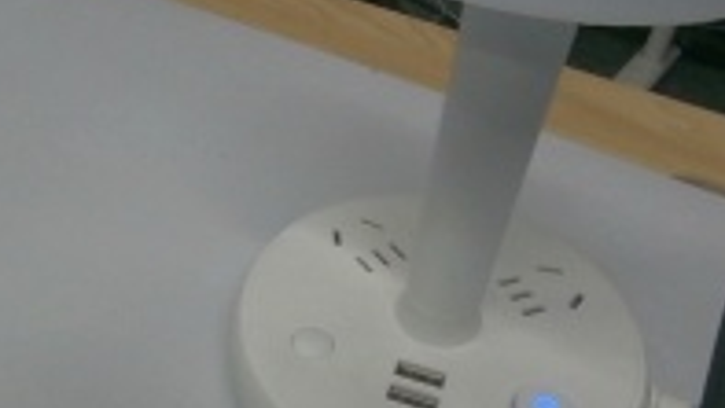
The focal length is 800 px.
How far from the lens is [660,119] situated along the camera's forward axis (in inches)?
16.91

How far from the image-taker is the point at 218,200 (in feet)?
1.017

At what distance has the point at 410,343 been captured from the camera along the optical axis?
0.227 meters

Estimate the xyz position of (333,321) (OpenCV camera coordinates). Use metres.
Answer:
(-0.009, 0.034, 0.230)

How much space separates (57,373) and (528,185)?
20.0 centimetres

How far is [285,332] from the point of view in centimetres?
22.4

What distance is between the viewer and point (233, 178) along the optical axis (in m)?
0.322

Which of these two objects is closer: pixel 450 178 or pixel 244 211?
pixel 450 178

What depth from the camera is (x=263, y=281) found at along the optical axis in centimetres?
23.8

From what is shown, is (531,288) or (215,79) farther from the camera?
(215,79)

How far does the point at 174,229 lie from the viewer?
0.966 feet

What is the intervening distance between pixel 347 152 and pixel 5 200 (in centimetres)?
14.1

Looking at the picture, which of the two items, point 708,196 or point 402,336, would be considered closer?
point 402,336

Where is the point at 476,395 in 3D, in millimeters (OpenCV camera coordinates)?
(29, 51, 215)

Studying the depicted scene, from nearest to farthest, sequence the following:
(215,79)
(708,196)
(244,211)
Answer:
1. (244,211)
2. (708,196)
3. (215,79)

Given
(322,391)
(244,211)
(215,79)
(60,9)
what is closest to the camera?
(322,391)

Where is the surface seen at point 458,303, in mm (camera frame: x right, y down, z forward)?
(25, 27, 220)

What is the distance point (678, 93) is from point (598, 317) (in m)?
1.681

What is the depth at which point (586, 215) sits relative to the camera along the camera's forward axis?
1.084ft

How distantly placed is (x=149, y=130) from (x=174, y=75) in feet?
0.153

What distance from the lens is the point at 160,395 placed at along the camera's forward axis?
0.236 meters

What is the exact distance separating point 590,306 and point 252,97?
0.186 m

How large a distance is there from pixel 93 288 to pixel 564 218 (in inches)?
7.13
